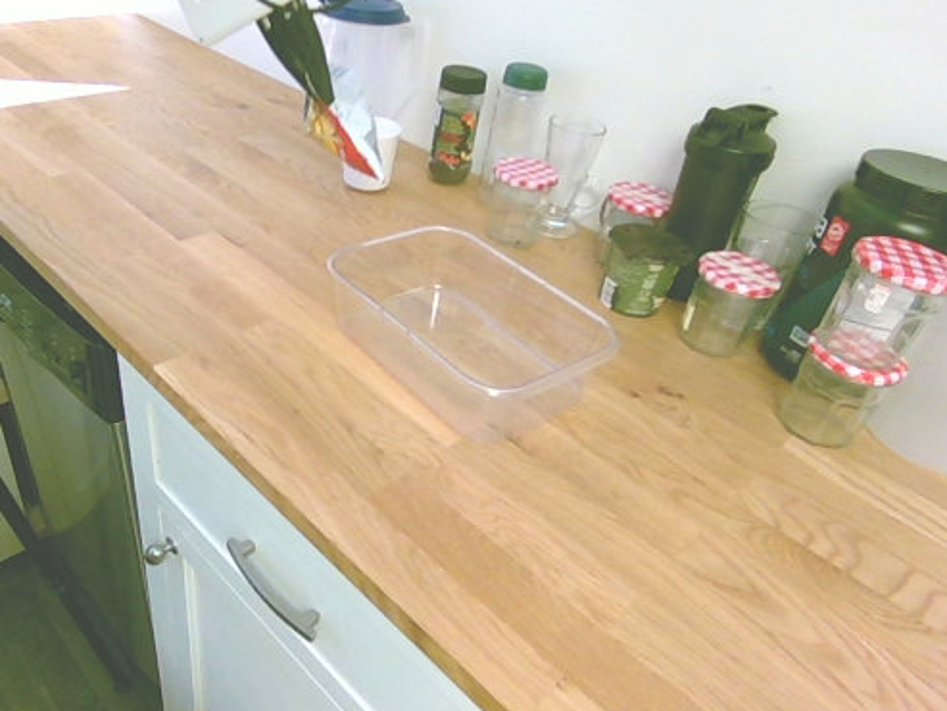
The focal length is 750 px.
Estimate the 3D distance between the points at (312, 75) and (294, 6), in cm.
6.3
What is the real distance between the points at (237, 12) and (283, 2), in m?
0.050
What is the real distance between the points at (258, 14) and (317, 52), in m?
0.064
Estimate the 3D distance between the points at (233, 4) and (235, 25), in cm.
2.0
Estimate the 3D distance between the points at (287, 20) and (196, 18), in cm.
10.2
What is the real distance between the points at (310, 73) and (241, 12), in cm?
8.3
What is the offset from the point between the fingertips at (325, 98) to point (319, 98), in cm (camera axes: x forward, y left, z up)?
-1.1, 0.5, -0.4
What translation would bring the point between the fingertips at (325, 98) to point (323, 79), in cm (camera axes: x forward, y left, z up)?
-1.6, 0.1, 1.3
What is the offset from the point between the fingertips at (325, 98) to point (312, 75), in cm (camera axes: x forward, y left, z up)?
-2.4, 1.2, 1.4
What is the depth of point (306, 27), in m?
0.706
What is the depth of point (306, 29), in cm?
70.6
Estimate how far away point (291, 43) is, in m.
0.712
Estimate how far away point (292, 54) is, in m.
0.719
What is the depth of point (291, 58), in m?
0.723
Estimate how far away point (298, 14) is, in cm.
69.3
